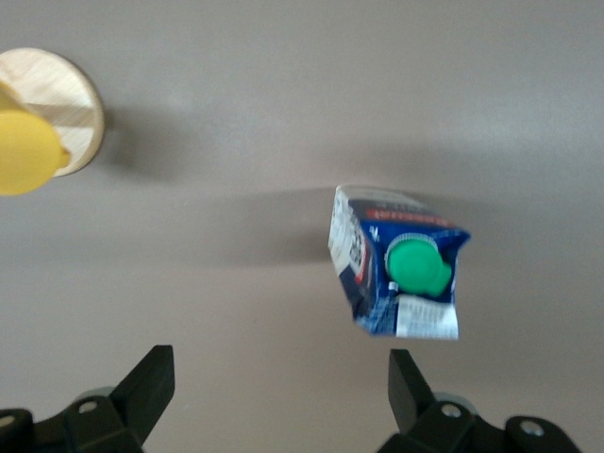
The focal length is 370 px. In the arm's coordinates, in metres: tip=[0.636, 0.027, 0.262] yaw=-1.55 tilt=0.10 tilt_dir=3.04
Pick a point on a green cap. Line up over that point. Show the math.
Green cap: at (416, 266)
Going straight down, the gripper lands at: (298, 241)
Offset right in the picture: about 0.078 m
Offset up in the picture: about 0.027 m (measured parallel to the ground, though from here the point appears below the landing spot)
Picture right, in the arm's axes = (cos(yaw), sin(yaw)) = (cos(-1.55), sin(-1.55)) = (0.021, -1.000)
Picture up, in the arm's axes = (-sin(yaw), cos(yaw)) = (1.000, 0.021)
Move = offset right * picture right + offset up * picture up = 0.078 * (0.021, -1.000) + 0.027 * (1.000, 0.021) = (0.029, -0.077) m
Target = tip + move = (0.636, 0.027) + (0.029, -0.077) = (0.665, -0.050) m
Distance to move = sqrt(0.029^2 + (-0.077)^2) = 0.082 m
Lined up before the move (within 0.02 m)? 0.082 >= 0.02, so no
